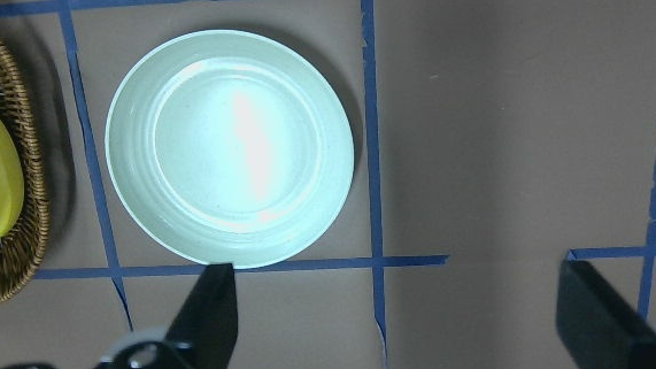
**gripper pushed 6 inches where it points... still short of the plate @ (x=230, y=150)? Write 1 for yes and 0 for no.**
1

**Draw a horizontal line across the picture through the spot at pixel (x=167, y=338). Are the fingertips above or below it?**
above

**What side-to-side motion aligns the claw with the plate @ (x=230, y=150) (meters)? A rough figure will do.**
0.12 meters to the left

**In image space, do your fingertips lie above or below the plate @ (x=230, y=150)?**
below

